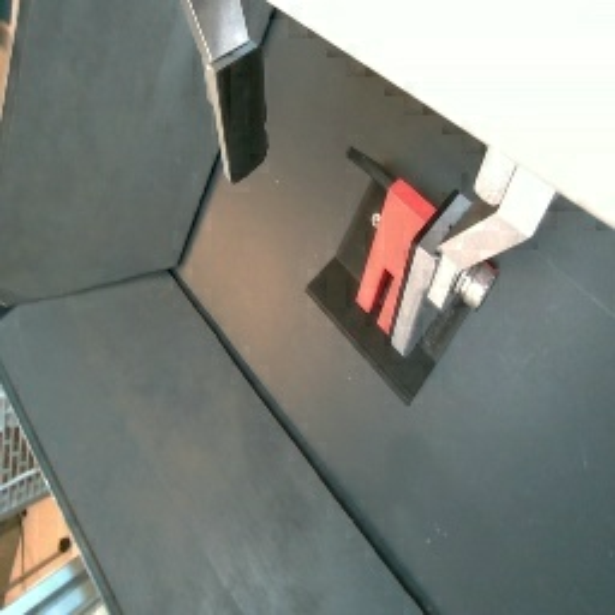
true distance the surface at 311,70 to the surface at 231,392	11 in.
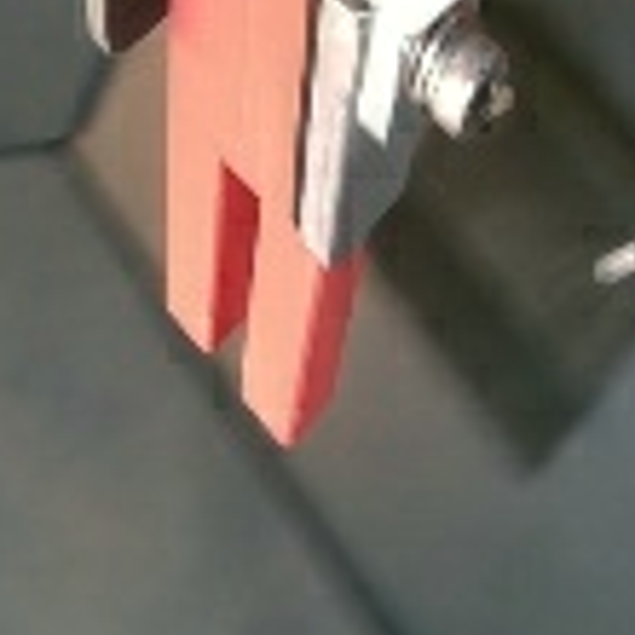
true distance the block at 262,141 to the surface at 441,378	12 in.
